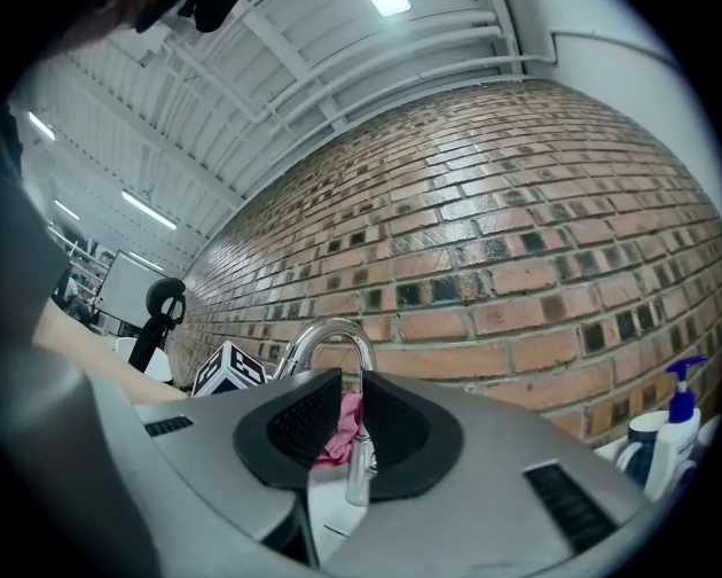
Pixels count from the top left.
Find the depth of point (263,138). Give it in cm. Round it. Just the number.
126
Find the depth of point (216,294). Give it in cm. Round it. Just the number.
90
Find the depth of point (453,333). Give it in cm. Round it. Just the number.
26
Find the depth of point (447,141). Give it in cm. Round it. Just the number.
44
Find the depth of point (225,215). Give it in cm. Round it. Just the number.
213
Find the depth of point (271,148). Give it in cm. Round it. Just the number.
137
